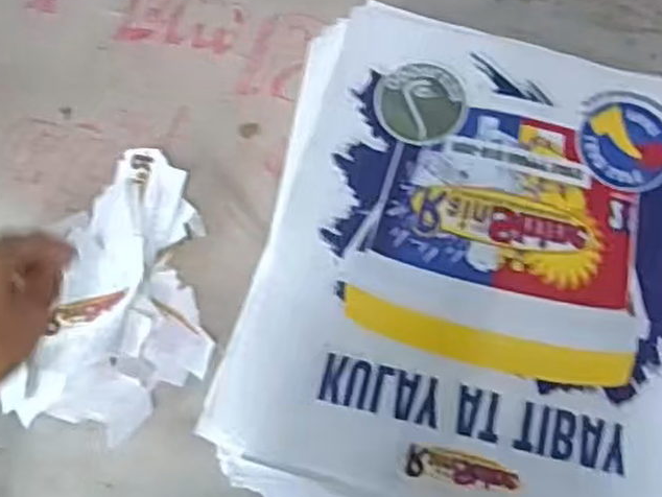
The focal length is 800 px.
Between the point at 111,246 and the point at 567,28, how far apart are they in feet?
1.47

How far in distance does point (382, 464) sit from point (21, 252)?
280 mm

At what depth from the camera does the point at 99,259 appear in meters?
0.65

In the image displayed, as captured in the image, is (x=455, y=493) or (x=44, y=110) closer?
(x=455, y=493)

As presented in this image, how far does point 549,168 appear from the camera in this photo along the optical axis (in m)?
0.63

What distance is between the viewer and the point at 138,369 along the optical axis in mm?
622

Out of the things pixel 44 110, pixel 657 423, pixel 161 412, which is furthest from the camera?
pixel 44 110

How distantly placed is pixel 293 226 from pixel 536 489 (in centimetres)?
25.6

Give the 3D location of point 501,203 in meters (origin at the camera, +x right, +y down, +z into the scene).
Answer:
(0.134, -0.036, 0.619)

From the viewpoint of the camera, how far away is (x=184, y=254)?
656mm

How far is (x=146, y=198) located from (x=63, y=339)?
0.418 ft

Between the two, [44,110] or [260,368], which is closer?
[260,368]

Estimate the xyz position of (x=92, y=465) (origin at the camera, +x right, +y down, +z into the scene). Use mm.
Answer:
(-177, 160, 620)

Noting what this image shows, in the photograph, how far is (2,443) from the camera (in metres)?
0.64

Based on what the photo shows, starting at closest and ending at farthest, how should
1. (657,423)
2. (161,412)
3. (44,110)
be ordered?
(657,423) < (161,412) < (44,110)

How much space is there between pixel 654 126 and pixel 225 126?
36.2 cm

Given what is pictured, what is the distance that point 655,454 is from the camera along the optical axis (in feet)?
1.83

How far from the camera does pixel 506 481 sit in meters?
0.56

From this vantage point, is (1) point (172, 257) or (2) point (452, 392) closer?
(2) point (452, 392)

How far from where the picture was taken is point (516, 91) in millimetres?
646

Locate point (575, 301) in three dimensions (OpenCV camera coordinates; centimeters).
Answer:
(18.5, 3.9, 59.9)

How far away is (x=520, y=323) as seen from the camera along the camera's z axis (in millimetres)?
596

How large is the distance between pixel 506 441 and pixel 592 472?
6.2 centimetres
